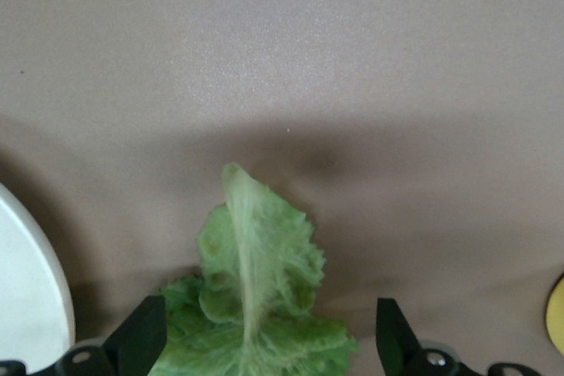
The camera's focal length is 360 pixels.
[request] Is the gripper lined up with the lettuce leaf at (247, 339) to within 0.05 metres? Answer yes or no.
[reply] yes
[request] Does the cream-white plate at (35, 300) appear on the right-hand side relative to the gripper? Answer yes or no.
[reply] no
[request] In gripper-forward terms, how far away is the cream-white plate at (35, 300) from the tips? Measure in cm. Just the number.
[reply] 1.6
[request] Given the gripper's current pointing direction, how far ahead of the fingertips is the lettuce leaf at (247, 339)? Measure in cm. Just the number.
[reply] 0.8
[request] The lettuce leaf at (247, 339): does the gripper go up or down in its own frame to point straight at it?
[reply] down
